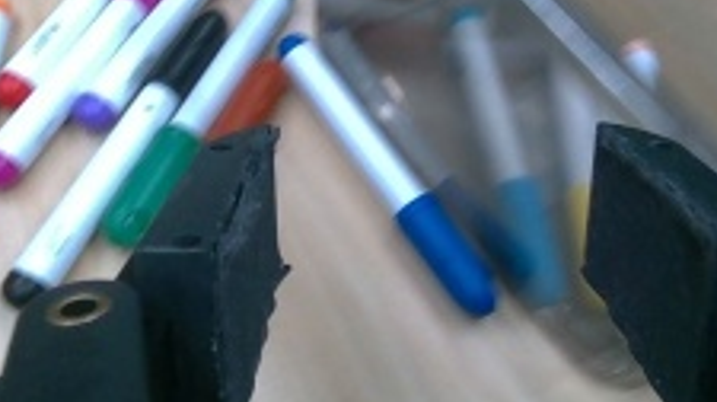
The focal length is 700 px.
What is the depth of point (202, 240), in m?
0.073
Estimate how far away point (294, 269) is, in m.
0.247
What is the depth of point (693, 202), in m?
0.080
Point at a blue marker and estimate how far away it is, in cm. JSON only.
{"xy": [447, 253], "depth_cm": 24.5}
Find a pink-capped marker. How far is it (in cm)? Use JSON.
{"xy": [11, 151], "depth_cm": 23.6}
